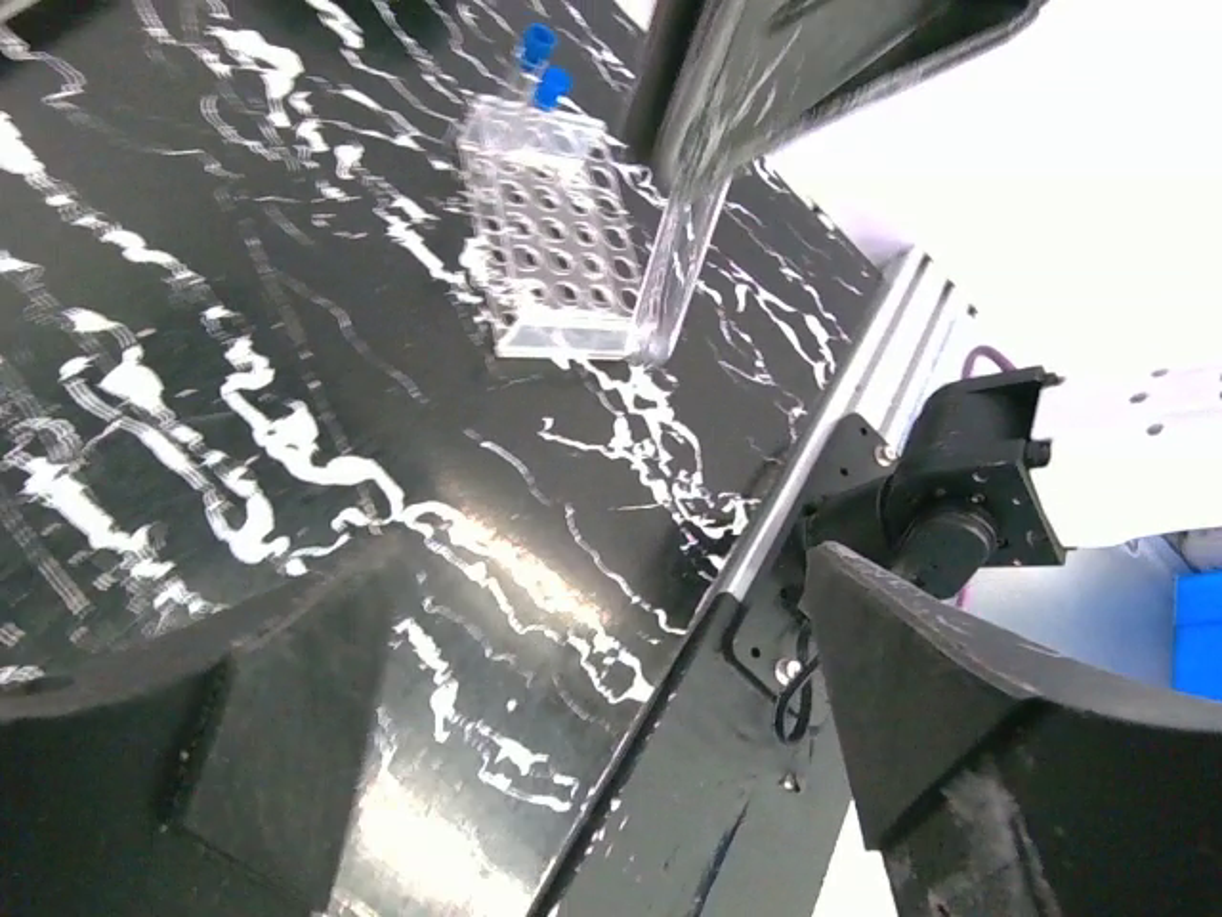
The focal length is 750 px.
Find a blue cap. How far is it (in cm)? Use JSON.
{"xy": [554, 86], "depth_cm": 33.4}
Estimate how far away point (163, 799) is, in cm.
7.2
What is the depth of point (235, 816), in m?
0.09
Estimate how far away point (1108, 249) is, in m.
0.55
